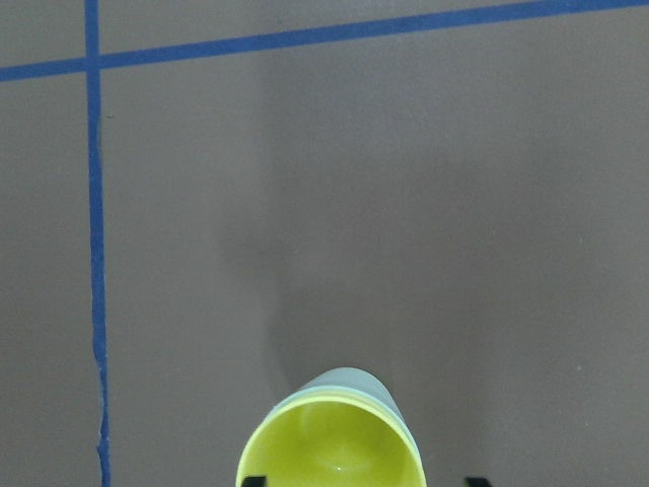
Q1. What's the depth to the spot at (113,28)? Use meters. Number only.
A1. 0.32

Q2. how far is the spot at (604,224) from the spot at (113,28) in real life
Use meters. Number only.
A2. 0.34

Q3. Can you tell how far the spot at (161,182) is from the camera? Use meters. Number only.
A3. 0.31

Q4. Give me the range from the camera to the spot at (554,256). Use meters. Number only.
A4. 0.28

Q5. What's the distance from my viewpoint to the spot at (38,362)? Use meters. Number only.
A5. 0.32

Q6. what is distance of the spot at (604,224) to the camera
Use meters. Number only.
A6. 0.27

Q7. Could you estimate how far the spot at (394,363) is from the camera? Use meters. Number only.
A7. 0.29

